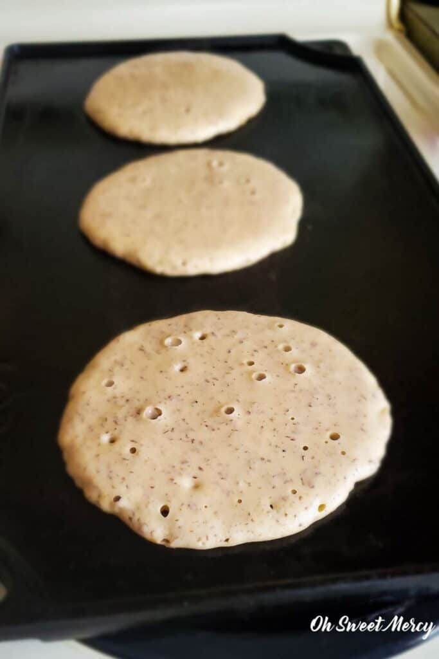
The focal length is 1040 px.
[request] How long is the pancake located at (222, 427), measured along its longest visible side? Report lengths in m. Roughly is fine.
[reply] Roughly 0.13 m
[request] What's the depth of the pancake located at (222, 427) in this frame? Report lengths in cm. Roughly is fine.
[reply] Roughly 40 cm
